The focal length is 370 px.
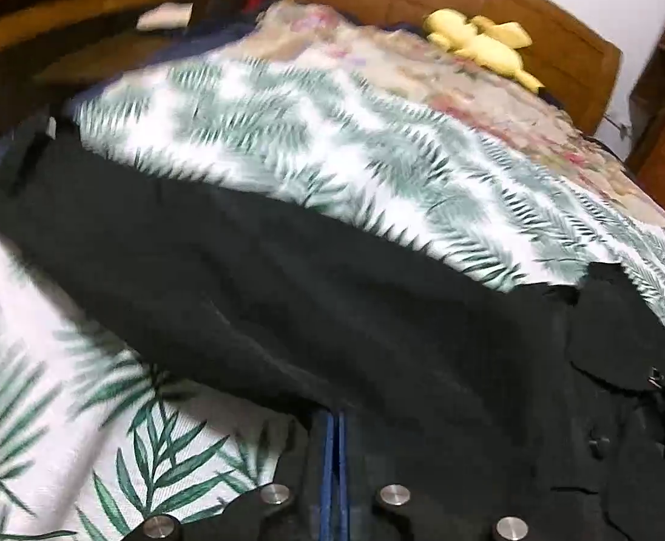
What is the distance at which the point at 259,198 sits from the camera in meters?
0.222

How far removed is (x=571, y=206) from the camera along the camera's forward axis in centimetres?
47.1

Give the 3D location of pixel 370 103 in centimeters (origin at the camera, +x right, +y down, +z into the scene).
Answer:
(5.0, -23.2, 47.9)

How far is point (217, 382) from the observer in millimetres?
137

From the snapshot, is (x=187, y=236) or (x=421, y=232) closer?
(x=187, y=236)

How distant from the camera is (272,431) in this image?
0.453ft

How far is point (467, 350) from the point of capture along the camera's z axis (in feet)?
0.570

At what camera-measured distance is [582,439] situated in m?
0.160

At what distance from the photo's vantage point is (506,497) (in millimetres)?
123

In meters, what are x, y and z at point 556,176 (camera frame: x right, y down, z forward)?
(0.388, -0.181, 0.564)

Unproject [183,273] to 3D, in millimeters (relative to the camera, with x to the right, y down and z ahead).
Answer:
(-71, 0, 171)

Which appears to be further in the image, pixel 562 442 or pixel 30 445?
pixel 562 442

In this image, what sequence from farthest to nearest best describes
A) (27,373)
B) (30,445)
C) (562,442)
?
(562,442), (27,373), (30,445)

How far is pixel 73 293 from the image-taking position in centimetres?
15.6

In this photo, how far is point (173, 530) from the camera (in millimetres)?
56

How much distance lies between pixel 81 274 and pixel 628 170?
143.2 centimetres

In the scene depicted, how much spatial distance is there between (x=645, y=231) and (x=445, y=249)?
604 millimetres

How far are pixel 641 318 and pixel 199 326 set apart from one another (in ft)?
1.213

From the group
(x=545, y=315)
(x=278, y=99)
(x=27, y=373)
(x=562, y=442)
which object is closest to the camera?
(x=27, y=373)

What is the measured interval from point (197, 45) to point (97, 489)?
78.2 cm

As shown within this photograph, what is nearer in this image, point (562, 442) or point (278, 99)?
point (562, 442)

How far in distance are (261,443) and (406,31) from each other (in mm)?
1299

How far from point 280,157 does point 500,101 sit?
92.9 cm
